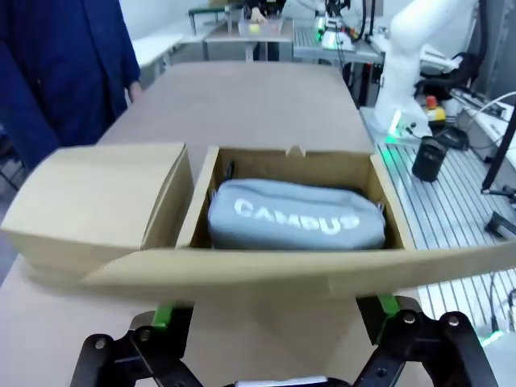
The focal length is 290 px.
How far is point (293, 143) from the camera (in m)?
0.567
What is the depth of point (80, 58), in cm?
59.1
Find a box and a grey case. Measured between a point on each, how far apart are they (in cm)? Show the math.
Box: pixel (380, 189), depth ≈ 35.5 cm
Grey case: pixel (293, 217), depth ≈ 33.0 cm
Offset in the image plane ≈ 12.1 cm
Depth offset = 35.5 - 33.0 = 2.5 cm
Distance = √(offset in the image plane² + depth offset²) = √(12.1² + 2.5²) = 12.4 cm
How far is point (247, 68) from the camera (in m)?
0.904
